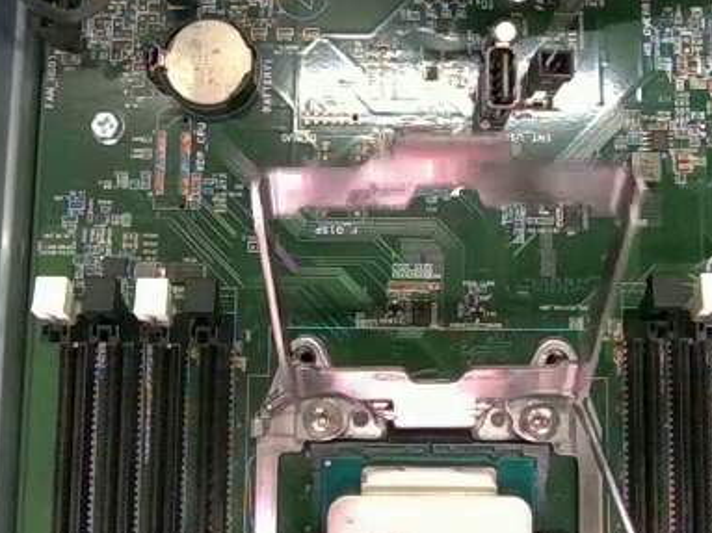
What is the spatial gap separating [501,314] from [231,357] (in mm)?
61

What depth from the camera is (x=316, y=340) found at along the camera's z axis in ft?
0.542

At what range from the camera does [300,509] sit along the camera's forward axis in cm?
16.1

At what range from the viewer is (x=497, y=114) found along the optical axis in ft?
0.531

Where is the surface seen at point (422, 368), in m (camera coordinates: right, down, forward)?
(0.015, 0.023, 0.164)

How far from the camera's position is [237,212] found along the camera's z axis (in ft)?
0.554

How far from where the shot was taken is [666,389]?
15.9cm

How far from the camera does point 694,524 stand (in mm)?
156

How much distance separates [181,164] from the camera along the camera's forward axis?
170mm

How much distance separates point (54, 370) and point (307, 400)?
5.6 centimetres

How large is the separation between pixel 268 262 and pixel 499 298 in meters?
0.052

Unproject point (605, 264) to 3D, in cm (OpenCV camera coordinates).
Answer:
(5.6, 0.0, 16.5)

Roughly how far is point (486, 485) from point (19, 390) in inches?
4.07

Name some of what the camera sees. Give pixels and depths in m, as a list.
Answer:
- cpu cover [400, 177]: 0.168 m

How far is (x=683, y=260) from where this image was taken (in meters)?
0.164
